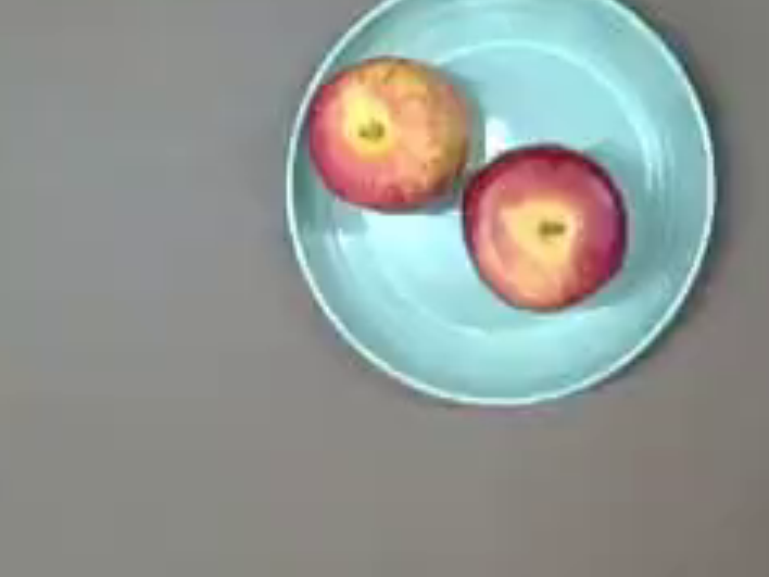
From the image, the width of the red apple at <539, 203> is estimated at 7 cm.
